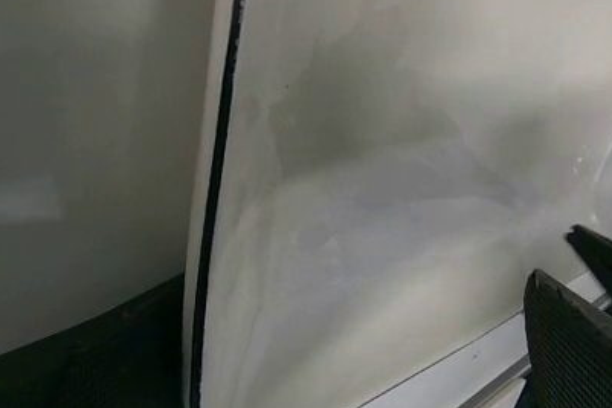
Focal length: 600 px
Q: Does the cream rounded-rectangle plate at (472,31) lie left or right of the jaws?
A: Right.
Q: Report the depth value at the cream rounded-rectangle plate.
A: Around 16.7 cm.
